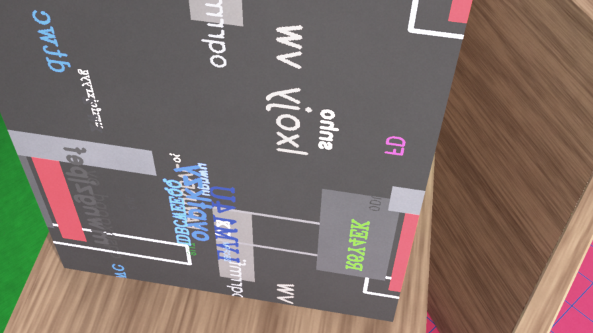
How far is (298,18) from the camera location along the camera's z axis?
0.21 metres

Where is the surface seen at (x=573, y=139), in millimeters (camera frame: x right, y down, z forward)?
(196, -19, 528)

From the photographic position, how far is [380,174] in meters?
0.26

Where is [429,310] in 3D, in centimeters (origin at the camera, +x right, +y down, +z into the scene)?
(15.6, 16.9, 87.6)

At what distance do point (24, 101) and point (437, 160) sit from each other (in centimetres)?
53.7

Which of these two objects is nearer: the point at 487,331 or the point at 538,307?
the point at 538,307

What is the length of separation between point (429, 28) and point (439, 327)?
70.6 centimetres

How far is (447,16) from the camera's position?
20.3cm

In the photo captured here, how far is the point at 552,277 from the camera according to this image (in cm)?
35.1

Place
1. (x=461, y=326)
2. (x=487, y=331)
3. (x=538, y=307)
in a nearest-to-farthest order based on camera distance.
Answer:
(x=538, y=307) → (x=487, y=331) → (x=461, y=326)

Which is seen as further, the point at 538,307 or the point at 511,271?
the point at 511,271

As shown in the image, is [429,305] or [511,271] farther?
[429,305]

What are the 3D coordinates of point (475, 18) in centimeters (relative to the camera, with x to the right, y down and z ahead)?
(14.4, -12.0, 60.3)

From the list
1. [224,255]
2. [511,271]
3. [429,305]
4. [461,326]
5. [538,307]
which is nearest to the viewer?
[224,255]

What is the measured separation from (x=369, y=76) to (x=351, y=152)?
0.04 meters

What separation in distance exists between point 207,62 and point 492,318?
1.880ft

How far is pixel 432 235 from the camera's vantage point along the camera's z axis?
31.78 inches

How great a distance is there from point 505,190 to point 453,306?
0.710 feet

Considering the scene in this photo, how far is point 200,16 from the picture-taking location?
21.8cm

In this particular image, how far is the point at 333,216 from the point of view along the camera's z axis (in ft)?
0.92

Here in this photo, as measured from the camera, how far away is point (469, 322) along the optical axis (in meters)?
0.78

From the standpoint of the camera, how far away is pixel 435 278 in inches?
32.84
